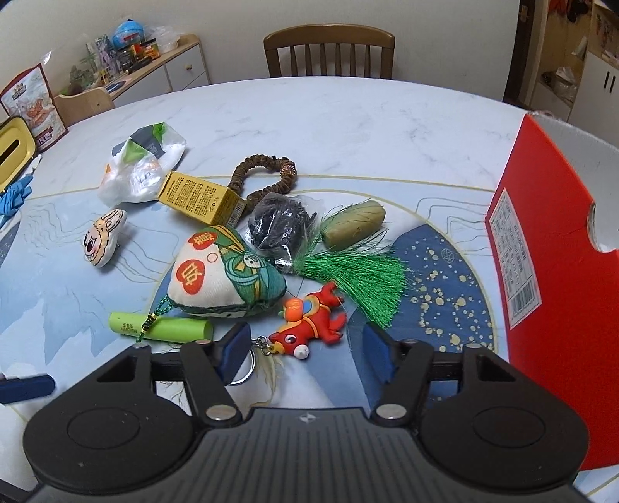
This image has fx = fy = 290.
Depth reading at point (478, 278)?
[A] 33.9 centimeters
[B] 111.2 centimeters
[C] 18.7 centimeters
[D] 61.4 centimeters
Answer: C
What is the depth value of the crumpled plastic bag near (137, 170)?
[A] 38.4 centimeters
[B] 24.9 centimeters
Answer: B
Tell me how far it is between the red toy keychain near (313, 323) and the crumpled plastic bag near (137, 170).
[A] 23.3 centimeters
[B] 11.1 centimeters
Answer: A
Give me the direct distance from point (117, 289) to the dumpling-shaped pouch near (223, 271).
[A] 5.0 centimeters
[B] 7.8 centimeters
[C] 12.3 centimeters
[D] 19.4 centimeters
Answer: C
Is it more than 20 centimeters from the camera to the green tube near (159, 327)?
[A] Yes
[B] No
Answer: B
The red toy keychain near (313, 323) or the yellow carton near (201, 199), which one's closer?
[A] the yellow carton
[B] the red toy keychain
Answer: B
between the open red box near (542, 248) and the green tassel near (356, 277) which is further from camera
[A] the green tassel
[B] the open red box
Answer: A
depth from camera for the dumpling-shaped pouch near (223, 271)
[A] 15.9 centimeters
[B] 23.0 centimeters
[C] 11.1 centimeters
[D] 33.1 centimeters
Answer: A
